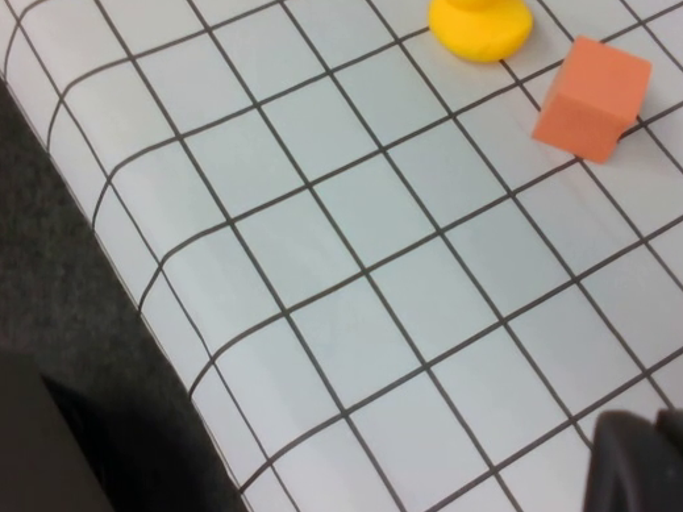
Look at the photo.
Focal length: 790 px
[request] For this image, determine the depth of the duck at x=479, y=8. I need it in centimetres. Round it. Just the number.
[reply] 38
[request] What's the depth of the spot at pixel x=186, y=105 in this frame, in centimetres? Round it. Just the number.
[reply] 37
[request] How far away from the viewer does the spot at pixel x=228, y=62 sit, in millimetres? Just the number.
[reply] 385
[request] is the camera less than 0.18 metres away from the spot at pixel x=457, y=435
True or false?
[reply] false
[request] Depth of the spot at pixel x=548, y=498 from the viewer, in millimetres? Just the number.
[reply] 325
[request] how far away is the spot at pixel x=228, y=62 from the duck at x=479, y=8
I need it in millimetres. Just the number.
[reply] 123
